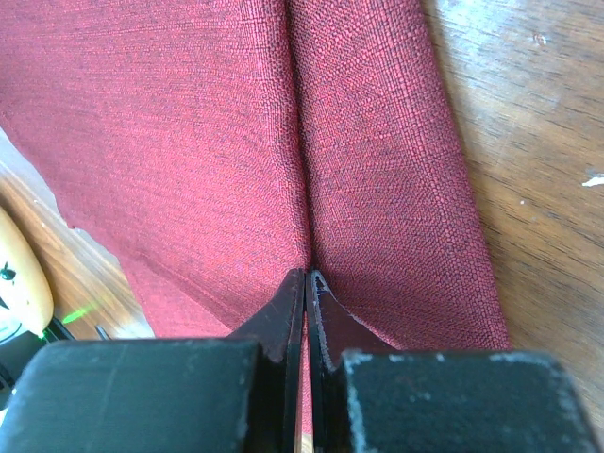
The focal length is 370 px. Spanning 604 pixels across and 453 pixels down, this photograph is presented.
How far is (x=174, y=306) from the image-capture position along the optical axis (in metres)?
0.242

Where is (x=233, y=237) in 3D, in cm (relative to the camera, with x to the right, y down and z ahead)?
(-3.5, 0.2, 16.9)

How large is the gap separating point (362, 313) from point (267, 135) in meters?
0.072

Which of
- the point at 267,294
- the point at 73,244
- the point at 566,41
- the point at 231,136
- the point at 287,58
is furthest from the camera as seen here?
the point at 73,244

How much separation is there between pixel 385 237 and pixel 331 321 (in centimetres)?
3.9

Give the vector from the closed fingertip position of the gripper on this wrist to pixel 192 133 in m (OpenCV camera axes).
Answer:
(-0.049, -0.060, 0.008)

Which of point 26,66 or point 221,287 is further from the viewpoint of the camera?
point 26,66

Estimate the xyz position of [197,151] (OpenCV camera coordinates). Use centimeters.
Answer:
(-4.8, -3.5, 16.0)

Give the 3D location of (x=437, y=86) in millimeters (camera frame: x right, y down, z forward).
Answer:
(32, -36, 92)

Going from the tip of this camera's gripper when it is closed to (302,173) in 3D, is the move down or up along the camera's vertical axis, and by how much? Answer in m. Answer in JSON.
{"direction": "up", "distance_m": 0.038}

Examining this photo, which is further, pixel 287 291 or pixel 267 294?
pixel 267 294

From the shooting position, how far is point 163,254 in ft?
0.707

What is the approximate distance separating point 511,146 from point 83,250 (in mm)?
330

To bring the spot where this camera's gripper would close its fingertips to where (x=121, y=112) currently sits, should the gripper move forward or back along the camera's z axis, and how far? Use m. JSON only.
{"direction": "forward", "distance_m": 0.034}

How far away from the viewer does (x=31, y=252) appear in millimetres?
396

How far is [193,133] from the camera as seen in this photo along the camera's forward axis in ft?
0.513

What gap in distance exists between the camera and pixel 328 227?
0.435 ft

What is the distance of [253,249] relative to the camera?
0.164m

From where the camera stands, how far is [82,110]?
8.12 inches

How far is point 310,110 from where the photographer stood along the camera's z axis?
0.116 metres

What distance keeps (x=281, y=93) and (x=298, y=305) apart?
64 mm

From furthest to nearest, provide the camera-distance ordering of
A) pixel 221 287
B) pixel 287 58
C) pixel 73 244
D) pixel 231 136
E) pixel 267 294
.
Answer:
pixel 73 244 > pixel 221 287 > pixel 267 294 > pixel 231 136 > pixel 287 58

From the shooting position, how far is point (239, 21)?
4.32 inches

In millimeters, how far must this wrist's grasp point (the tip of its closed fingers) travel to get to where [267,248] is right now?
21

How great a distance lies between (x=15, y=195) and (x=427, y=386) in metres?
0.456

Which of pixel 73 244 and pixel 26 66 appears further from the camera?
pixel 73 244

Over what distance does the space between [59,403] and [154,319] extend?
25.8 cm
